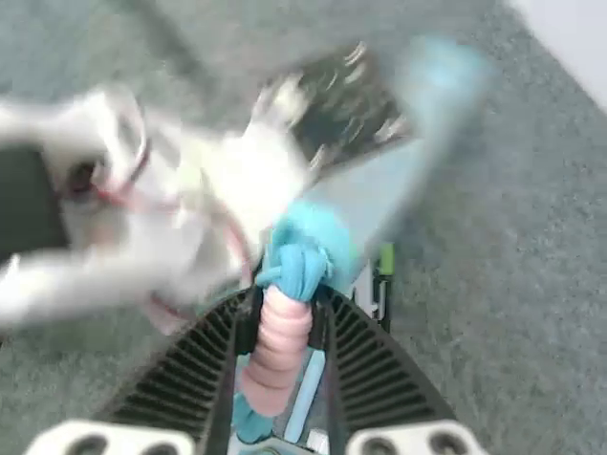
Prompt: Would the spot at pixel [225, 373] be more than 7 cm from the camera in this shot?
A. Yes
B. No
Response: A. Yes

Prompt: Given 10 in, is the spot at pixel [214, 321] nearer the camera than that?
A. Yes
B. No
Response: A. Yes

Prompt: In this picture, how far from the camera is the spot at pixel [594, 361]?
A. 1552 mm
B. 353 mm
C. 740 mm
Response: B. 353 mm

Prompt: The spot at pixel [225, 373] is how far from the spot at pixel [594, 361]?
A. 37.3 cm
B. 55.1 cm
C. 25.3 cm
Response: A. 37.3 cm

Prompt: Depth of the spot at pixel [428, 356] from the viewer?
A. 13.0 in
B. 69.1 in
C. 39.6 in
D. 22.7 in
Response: A. 13.0 in

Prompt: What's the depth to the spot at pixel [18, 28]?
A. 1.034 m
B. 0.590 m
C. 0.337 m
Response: C. 0.337 m

